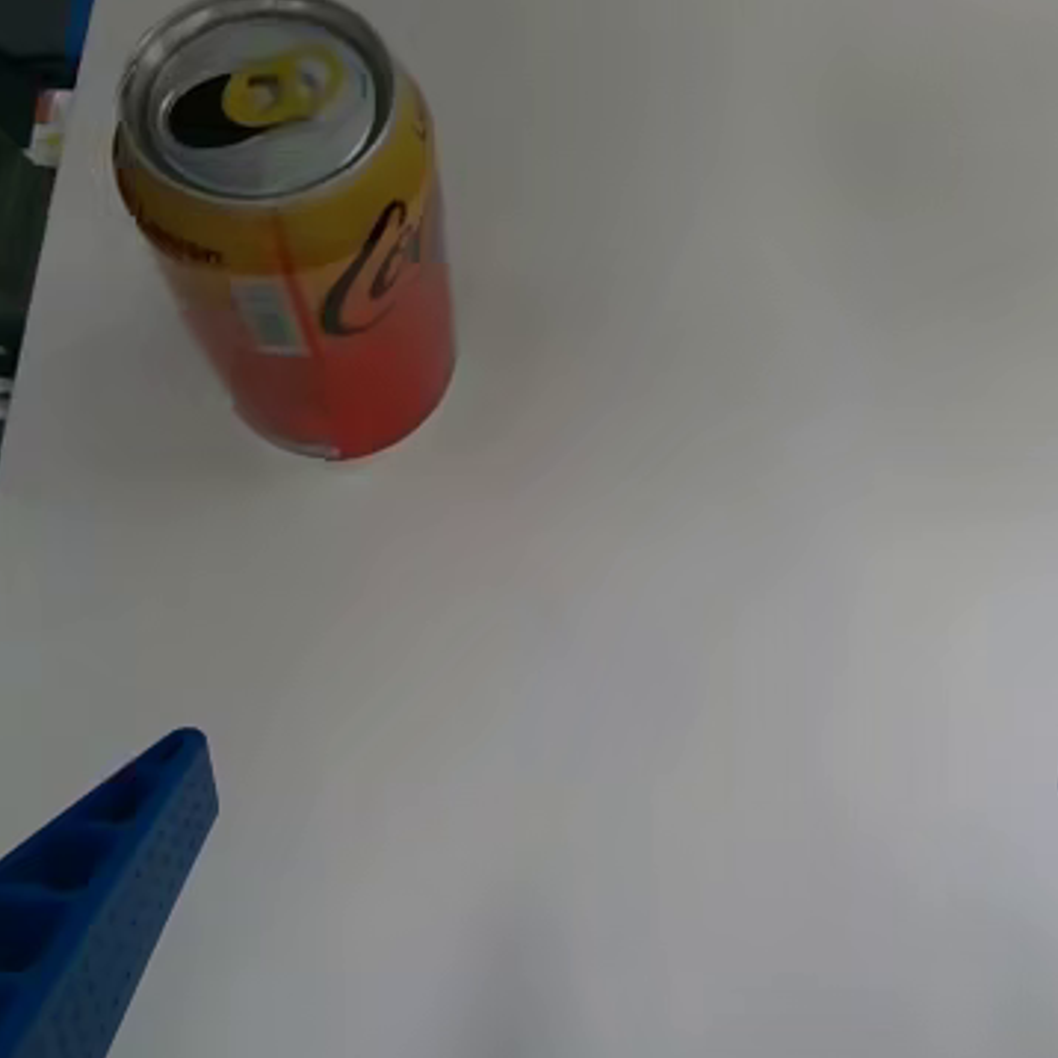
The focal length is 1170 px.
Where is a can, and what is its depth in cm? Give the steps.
Location: (288, 229)
Endpoints: (172, 288), (433, 149)
Span in pixels = √((433 − 172)² + (288 − 149)²) = 296 px
Physical span ≈ 6.2 cm
Depth = focal length × physical span ÷ span in pixels = 1170 × 6.2 ÷ 296 = 24.5 cm
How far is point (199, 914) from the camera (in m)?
0.271
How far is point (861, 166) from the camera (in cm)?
39.4
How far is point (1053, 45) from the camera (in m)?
0.428
